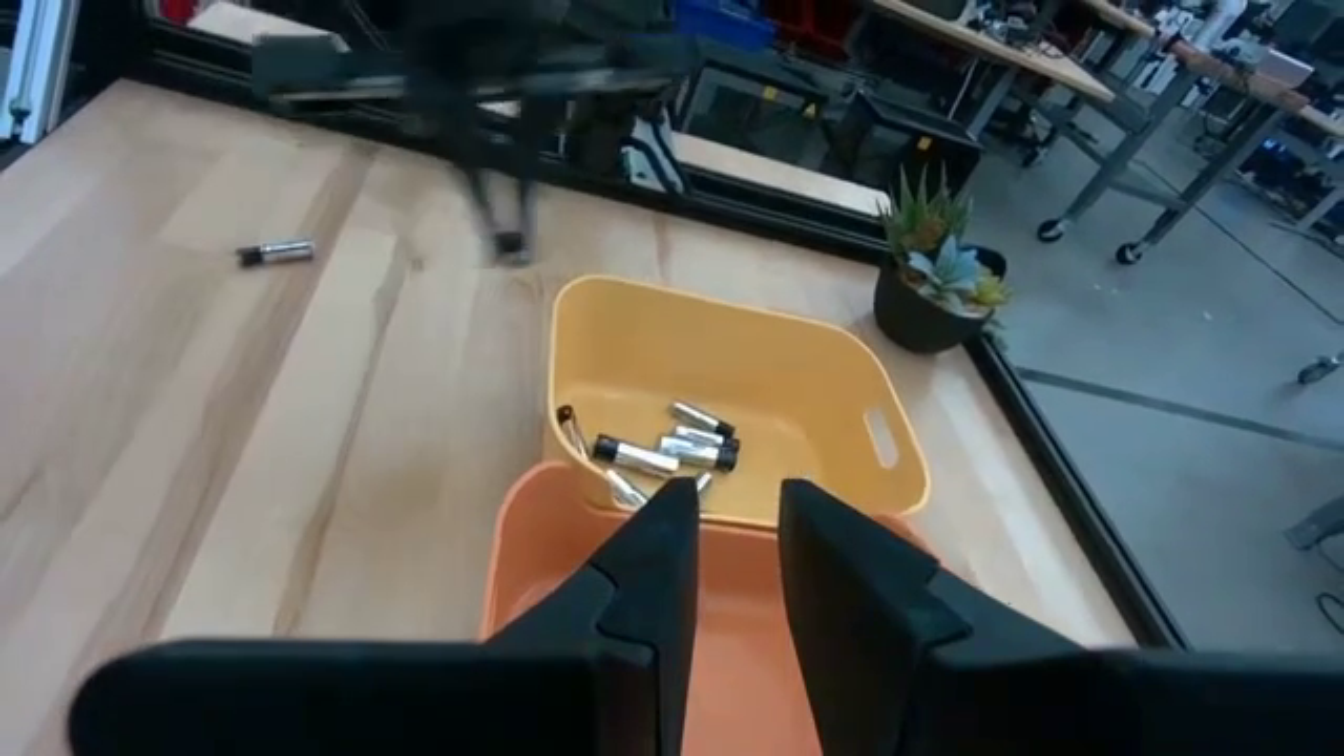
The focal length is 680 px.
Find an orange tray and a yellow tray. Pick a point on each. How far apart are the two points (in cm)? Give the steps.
Orange tray: pixel (748, 715), depth ~ 30.9 cm
Yellow tray: pixel (656, 345), depth ~ 41.6 cm
Offset across the image ~ 18.0 cm
Depth offset = 41.6 - 30.9 = 10.7 cm
Total distance = sqrt(offset across the image**2 + depth offset**2) = sqrt(18.0**2 + 10.7**2) = 20.9 cm
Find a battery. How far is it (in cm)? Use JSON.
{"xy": [614, 450], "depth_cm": 38.9}
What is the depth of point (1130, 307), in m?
3.049
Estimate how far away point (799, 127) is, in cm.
231.6
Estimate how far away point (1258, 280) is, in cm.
402.3
